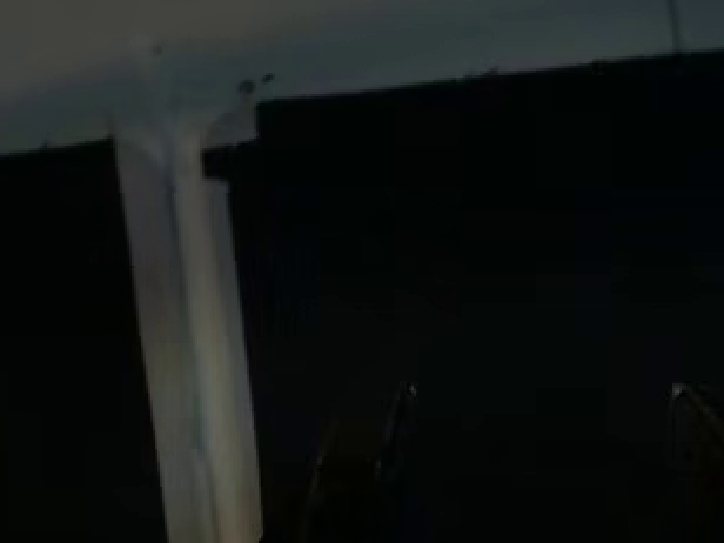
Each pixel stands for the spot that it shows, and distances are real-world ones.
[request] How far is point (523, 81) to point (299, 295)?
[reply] 21.7 cm.
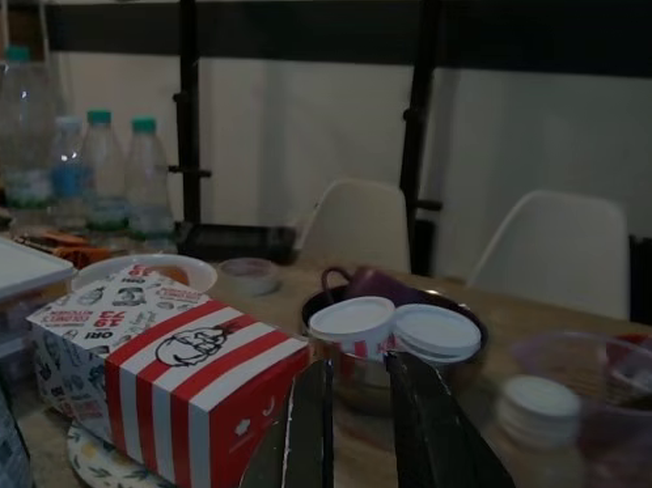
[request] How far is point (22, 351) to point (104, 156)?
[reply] 33.7 cm.
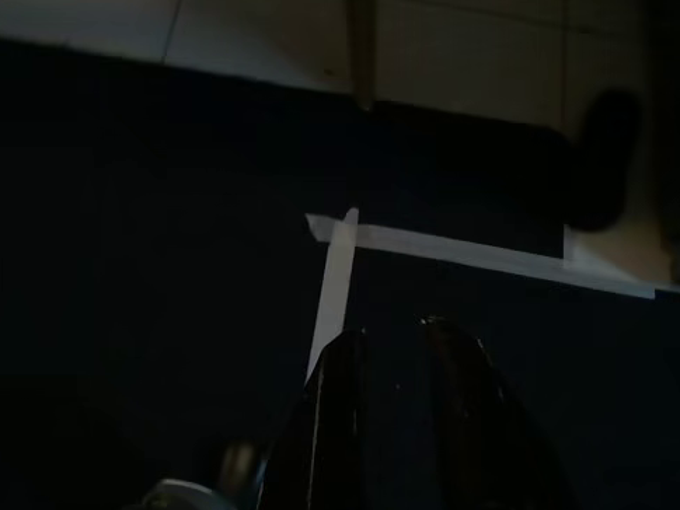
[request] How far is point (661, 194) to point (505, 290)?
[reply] 24.7 cm.
